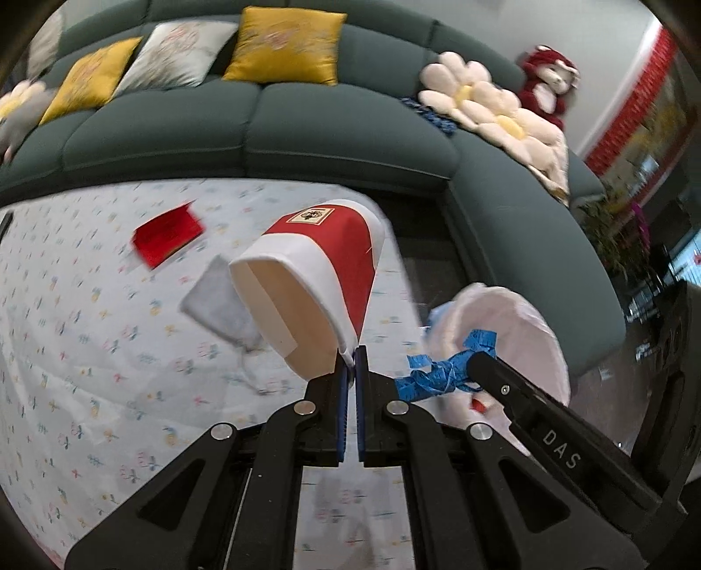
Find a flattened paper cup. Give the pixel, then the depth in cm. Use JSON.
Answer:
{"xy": [315, 281], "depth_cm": 9.9}

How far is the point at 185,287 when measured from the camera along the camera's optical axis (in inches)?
10.38

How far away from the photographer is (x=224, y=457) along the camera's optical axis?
0.182ft

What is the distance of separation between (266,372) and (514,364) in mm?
411

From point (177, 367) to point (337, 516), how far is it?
0.210 m

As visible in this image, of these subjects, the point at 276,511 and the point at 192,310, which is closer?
the point at 276,511

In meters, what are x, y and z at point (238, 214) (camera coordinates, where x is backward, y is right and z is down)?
(-0.340, -0.155, -0.096)

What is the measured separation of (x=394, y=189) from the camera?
89.8cm

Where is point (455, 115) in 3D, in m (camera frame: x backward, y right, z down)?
(-1.000, 0.479, -0.779)

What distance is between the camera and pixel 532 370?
37.1 cm

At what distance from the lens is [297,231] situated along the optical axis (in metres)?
0.108

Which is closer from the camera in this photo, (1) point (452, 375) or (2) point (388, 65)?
(1) point (452, 375)

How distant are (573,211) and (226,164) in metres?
1.570

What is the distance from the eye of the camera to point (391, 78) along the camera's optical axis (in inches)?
37.76

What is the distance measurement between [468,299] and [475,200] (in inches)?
21.68

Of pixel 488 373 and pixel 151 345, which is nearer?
pixel 488 373

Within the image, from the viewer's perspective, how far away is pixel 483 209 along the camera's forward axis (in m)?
0.714

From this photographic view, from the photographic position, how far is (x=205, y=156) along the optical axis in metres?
0.626
